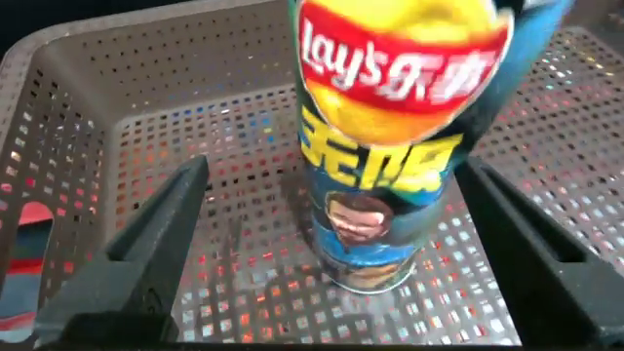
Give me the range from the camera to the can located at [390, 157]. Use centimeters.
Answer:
10.0
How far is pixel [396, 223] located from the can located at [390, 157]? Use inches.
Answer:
1.6
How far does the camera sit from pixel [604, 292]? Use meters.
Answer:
0.067
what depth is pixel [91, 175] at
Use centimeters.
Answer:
23.8
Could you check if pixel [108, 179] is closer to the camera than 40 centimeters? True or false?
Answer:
true
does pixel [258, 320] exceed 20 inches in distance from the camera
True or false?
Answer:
false
